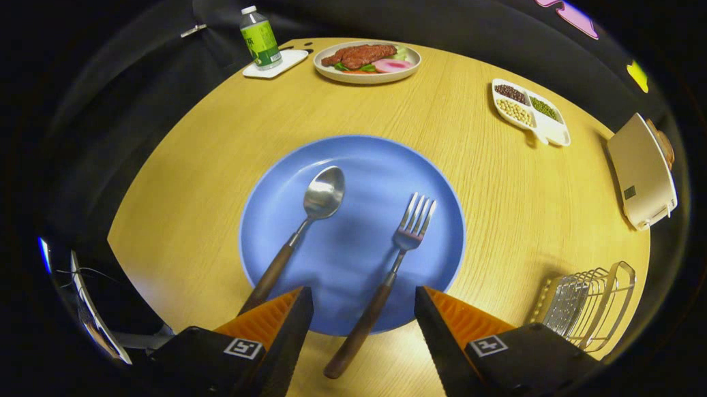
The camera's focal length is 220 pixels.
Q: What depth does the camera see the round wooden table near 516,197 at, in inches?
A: 8
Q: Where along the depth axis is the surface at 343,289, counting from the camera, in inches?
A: 7
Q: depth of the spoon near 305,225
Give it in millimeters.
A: 201
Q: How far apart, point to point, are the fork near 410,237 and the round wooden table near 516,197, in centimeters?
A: 14
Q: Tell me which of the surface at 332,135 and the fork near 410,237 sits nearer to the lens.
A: fork near 410,237
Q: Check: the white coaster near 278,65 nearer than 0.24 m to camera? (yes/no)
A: no
